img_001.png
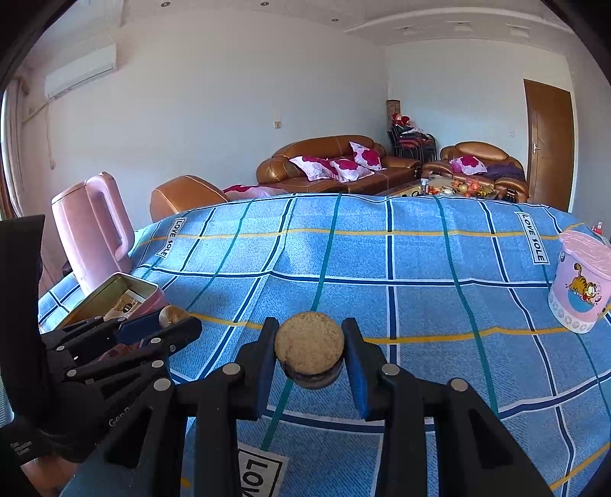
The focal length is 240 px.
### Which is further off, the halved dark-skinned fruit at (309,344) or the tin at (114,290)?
the tin

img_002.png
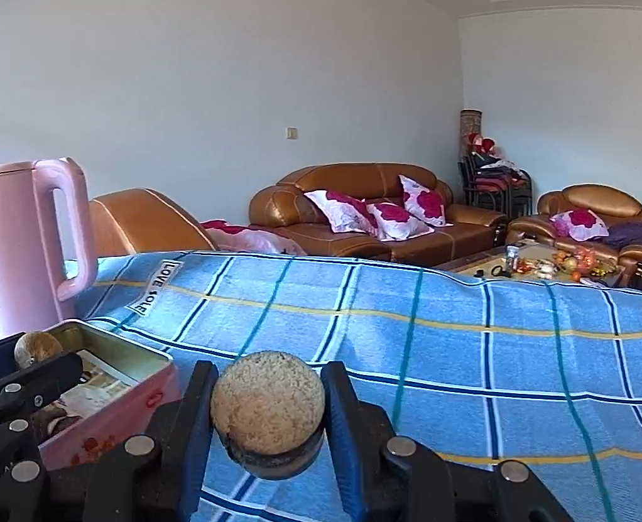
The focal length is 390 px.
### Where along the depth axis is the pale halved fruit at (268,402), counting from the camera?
0.10 m

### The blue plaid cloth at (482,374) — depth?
0.31 m

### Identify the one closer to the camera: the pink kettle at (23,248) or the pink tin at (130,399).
the pink tin

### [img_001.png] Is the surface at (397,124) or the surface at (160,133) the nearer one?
the surface at (160,133)

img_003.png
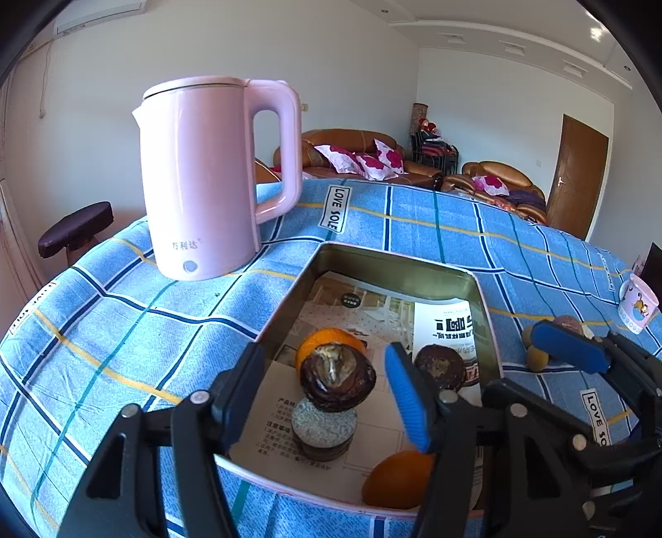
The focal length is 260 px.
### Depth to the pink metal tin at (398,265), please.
0.23 m

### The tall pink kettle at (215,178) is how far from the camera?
0.22 m

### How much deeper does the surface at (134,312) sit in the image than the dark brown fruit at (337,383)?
0.09 m

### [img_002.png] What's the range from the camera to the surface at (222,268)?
0.47 m

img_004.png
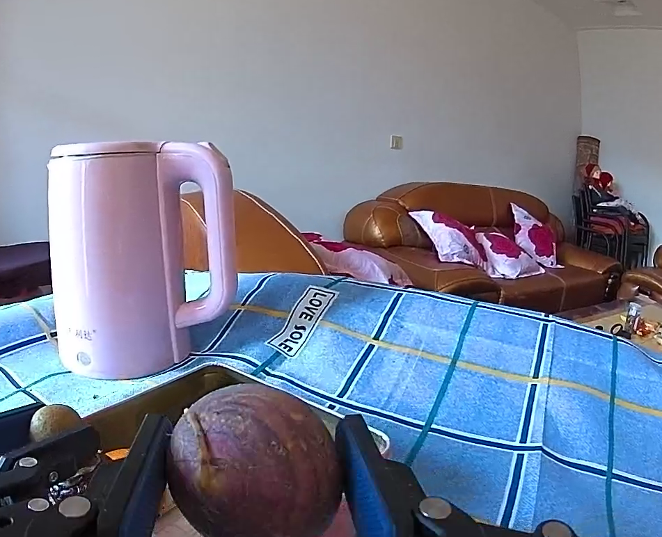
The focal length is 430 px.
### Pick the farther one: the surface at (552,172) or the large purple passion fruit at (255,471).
the surface at (552,172)

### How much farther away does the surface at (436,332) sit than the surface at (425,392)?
0.06 m

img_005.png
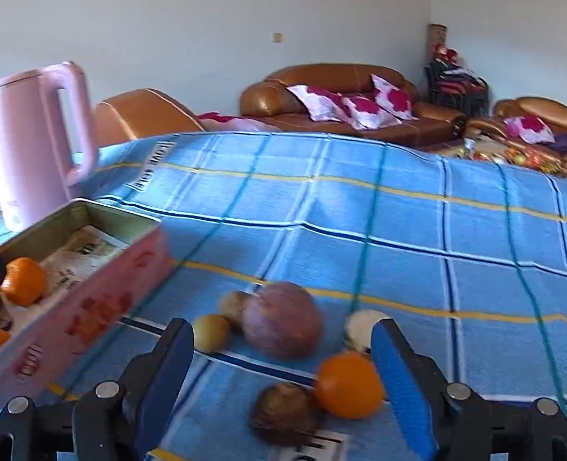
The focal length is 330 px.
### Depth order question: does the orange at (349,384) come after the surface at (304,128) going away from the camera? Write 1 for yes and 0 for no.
0

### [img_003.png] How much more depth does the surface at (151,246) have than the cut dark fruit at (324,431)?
0.18 m

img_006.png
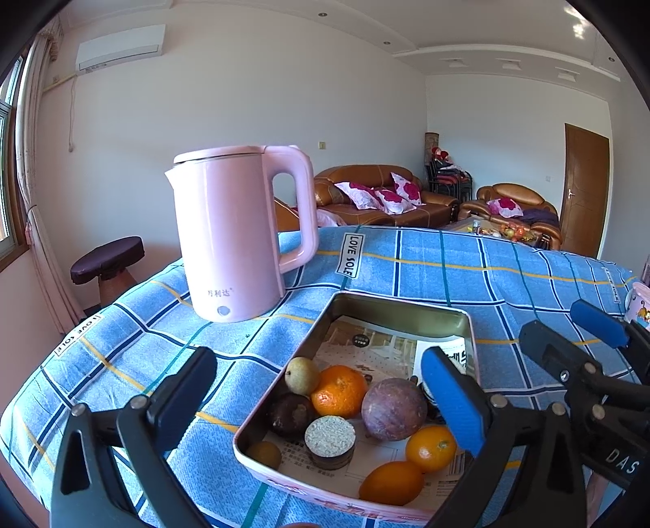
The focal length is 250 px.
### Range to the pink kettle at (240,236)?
0.28 m

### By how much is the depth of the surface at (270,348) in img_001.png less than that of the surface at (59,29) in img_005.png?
1.40 m

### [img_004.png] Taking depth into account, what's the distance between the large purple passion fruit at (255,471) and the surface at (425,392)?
0.28 m

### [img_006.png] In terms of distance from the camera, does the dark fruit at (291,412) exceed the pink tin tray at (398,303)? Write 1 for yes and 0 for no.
0

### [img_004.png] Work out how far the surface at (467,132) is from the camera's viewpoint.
3.06 m

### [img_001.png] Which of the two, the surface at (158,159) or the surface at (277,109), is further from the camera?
the surface at (277,109)

